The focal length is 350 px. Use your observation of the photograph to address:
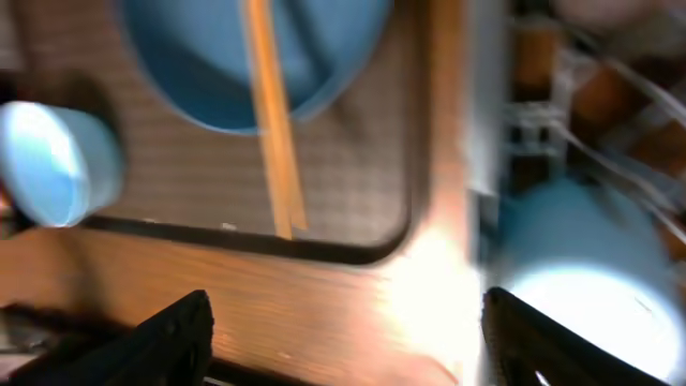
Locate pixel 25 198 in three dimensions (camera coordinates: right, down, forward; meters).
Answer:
(-0.319, 0.008, 0.349)

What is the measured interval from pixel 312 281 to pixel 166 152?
0.177 meters

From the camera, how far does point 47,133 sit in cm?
35.7

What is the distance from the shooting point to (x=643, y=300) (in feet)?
0.410

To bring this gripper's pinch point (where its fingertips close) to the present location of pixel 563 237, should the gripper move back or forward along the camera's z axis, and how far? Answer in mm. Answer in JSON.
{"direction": "forward", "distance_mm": 55}

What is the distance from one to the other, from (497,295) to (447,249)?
15.9cm

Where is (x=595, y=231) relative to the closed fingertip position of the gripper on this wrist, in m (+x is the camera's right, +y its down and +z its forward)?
(0.112, -0.017, 0.056)

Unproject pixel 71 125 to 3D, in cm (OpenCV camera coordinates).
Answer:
(-23.9, -5.8, 30.7)

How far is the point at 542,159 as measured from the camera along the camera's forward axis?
7.74 inches

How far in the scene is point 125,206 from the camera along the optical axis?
14.21 inches

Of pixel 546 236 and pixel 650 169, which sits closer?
pixel 546 236

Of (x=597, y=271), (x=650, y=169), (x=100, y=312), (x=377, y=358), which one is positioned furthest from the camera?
(x=100, y=312)

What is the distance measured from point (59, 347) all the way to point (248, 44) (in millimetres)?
452

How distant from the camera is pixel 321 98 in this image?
0.197 meters

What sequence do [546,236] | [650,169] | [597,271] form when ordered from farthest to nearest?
[650,169], [546,236], [597,271]

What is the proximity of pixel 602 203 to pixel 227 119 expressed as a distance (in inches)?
8.81

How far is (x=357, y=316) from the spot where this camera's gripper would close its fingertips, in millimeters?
204

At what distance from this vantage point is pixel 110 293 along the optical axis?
0.417 metres

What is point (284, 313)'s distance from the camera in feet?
1.040

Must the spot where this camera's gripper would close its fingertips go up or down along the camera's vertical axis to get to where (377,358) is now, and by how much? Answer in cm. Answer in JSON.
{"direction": "down", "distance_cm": 10.5}

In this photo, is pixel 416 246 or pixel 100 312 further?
pixel 100 312

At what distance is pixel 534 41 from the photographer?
0.189m

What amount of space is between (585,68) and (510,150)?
54mm

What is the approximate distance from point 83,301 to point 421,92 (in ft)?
1.617

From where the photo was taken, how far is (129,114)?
1.066 feet

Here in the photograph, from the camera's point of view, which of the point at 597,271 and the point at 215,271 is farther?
the point at 215,271

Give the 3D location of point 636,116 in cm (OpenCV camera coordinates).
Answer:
(15.6, -3.9, 18.1)
